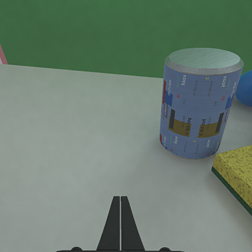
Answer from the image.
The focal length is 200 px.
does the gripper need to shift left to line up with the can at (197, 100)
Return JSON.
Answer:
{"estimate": false}
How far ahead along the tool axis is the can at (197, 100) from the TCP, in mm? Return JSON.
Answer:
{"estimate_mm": 54}
